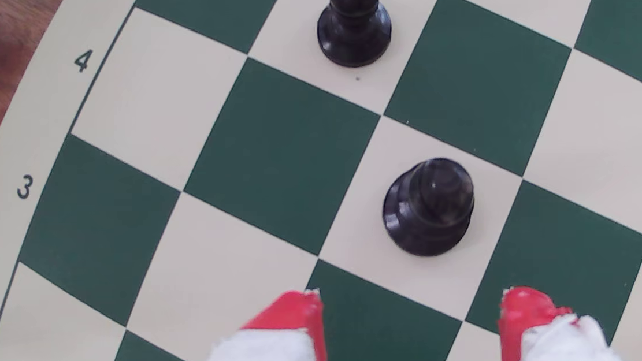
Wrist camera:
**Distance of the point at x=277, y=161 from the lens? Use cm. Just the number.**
17.0

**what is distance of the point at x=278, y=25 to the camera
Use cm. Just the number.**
17.5

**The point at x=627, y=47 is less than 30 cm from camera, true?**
Yes

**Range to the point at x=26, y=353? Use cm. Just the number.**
16.5

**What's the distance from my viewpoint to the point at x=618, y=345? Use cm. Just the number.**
16.0

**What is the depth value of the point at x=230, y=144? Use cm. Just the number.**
17.1

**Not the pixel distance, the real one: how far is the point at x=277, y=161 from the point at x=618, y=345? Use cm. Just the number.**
9.5

